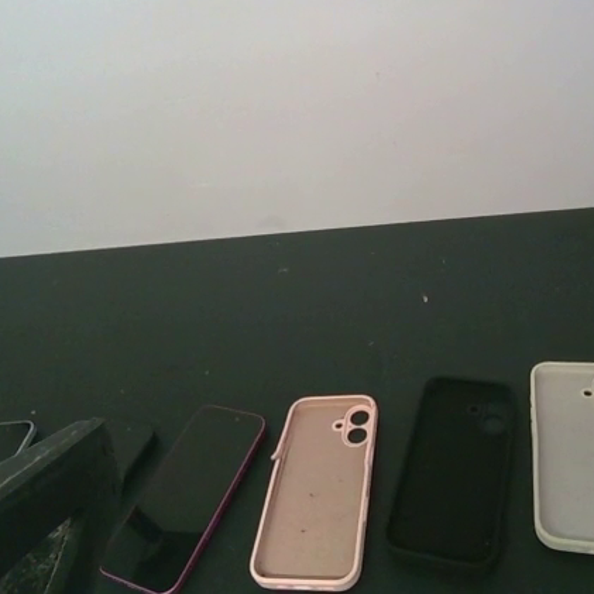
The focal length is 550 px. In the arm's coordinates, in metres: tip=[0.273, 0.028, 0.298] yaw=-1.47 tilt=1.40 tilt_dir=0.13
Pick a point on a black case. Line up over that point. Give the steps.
Black case: pixel (446, 519)
Where the gripper would land: below the picture
Gap right in the picture: about 0.002 m
Gap up in the picture: about 0.141 m
Picture right, in the arm's axes = (cos(yaw), sin(yaw)) = (cos(-1.47), sin(-1.47)) = (0.101, -0.995)
Picture up, in the arm's axes = (-sin(yaw), cos(yaw)) = (0.995, 0.101)
Move = gap right * picture right + gap up * picture up = 0.002 * (0.101, -0.995) + 0.141 * (0.995, 0.101) = (0.140, 0.012) m
New position = tip + move = (0.273, 0.028) + (0.140, 0.012) = (0.413, 0.040) m
Distance to move = sqrt(0.140^2 + 0.012^2) = 0.141 m
Lined up before moving (within 0.02 m)? 0.141 >= 0.02, so no
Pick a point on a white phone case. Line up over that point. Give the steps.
White phone case: pixel (587, 512)
Where the gripper would land: below the picture
Gap right in the picture: about 0.094 m
Gap up in the picture: about 0.138 m
Picture right, in the arm's axes = (cos(yaw), sin(yaw)) = (cos(-1.47), sin(-1.47)) = (0.101, -0.995)
Picture up, in the arm's axes = (-sin(yaw), cos(yaw)) = (0.995, 0.101)
Move = gap right * picture right + gap up * picture up = 0.094 * (0.101, -0.995) + 0.138 * (0.995, 0.101) = (0.147, -0.080) m
New position = tip + move = (0.273, 0.028) + (0.147, -0.080) = (0.420, -0.052) m
Distance to move = sqrt(0.147^2 + (-0.080)^2) = 0.167 m
Lined up before moving (within 0.02 m)? 0.167 >= 0.02, so no
